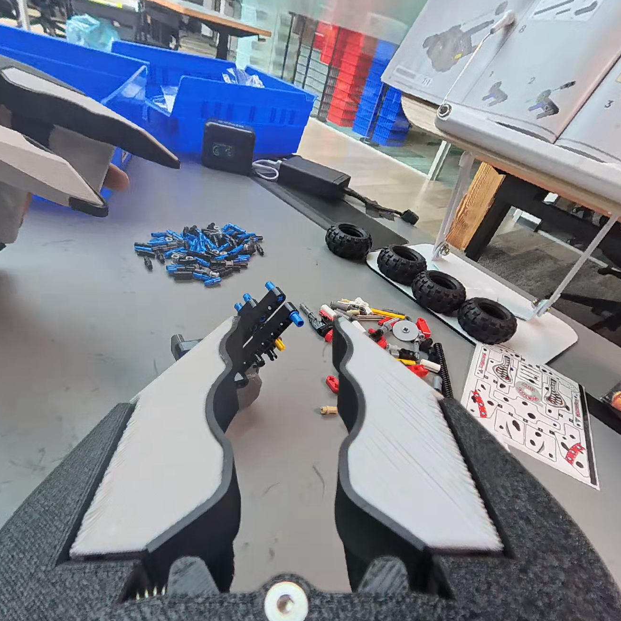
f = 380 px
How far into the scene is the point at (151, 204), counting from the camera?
Approximately 45.4 cm.
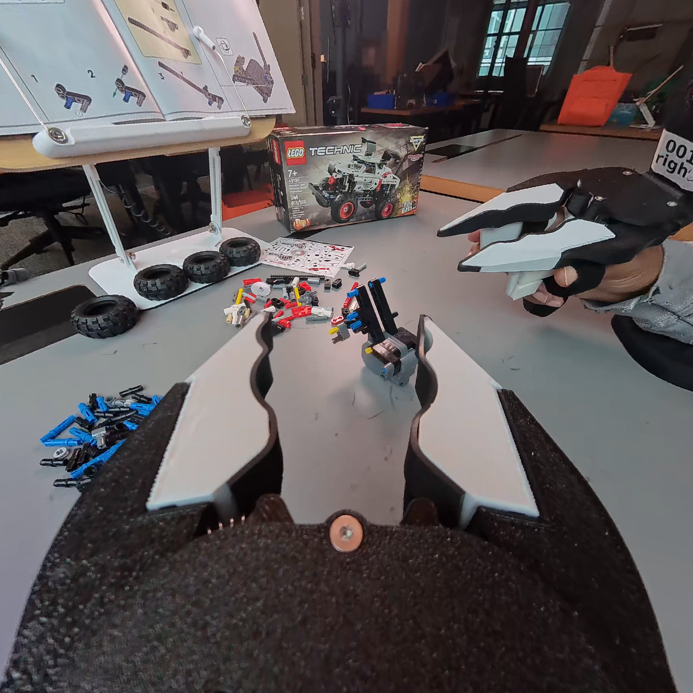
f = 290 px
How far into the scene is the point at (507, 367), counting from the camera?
Approximately 27.7 cm.
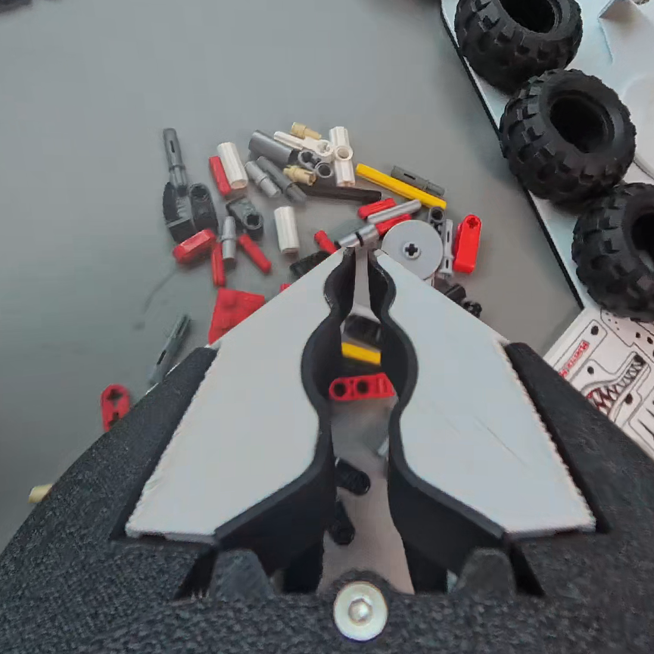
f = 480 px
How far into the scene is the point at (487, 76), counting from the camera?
Approximately 20.1 cm.
